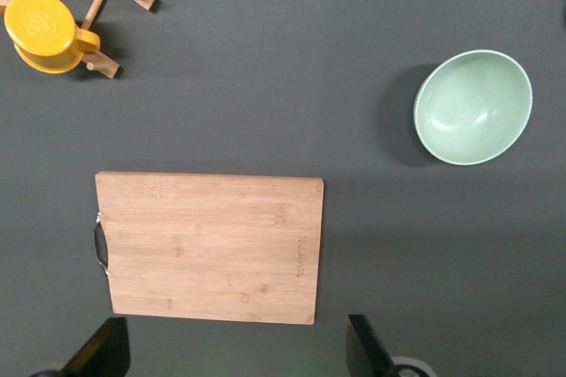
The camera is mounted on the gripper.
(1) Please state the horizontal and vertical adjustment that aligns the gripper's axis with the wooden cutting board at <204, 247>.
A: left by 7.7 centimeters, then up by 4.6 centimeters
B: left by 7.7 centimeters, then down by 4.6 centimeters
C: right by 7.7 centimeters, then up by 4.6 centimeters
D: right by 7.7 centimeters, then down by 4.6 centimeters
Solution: B
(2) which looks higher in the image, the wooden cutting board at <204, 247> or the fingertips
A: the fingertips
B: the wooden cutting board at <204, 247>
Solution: B
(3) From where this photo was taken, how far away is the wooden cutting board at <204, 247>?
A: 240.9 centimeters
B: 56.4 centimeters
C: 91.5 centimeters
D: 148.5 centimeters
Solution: B
